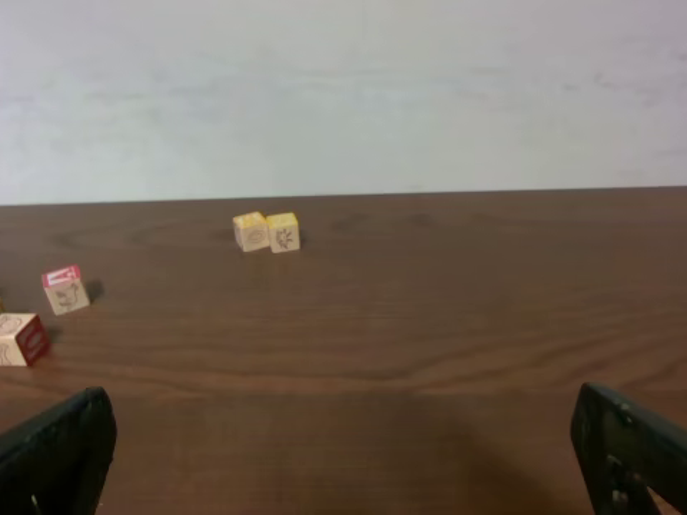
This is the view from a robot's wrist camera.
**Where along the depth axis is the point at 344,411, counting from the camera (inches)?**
12.2 in

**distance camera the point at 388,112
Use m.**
0.556 m

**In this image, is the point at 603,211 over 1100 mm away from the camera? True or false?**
False

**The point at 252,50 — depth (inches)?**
20.4 in

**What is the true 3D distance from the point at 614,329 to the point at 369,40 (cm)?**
38.1 cm

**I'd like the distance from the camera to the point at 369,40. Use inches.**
20.3 in

